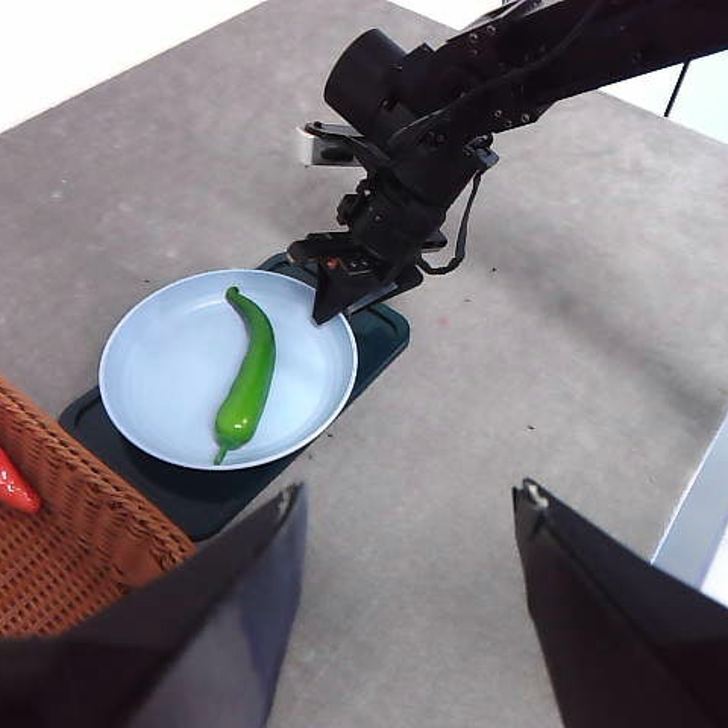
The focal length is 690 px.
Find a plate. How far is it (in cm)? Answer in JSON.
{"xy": [175, 352], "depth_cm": 58.5}
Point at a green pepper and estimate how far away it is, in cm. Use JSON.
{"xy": [238, 416], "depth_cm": 52.4}
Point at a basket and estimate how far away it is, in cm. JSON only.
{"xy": [2, 572], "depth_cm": 45.7}
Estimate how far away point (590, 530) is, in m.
0.107
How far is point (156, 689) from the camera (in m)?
0.071
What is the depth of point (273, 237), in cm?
68.9
